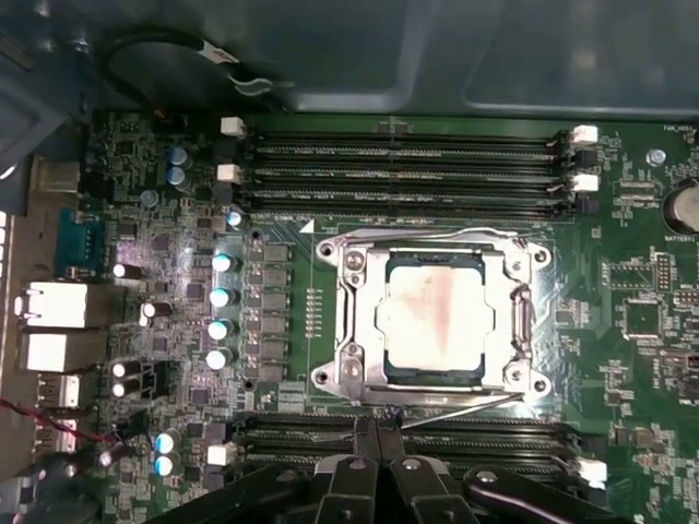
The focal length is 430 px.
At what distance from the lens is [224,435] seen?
170mm

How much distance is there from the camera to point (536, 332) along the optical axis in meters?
0.189

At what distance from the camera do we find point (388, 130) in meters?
0.196

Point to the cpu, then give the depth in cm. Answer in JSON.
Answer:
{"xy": [435, 316], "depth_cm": 18.3}

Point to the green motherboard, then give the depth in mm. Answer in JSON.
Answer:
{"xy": [143, 186], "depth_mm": 198}

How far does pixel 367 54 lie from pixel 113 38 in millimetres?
86

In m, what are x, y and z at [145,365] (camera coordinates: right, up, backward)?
(-0.086, -0.041, -0.183)

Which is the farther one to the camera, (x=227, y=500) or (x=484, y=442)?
(x=484, y=442)

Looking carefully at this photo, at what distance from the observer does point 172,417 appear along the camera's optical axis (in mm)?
190

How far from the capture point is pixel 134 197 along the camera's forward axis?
198mm

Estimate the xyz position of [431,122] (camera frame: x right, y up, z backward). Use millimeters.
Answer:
(38, 66, -197)

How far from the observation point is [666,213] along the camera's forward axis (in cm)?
19.0

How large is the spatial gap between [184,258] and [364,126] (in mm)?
101

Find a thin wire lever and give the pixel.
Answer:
(473, 229)

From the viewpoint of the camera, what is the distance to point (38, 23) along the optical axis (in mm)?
132

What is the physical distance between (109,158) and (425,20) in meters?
0.152

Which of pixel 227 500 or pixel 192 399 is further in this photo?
pixel 192 399

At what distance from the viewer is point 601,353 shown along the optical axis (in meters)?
0.188

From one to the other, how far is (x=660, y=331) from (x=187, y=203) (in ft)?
0.716

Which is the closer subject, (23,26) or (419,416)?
(23,26)
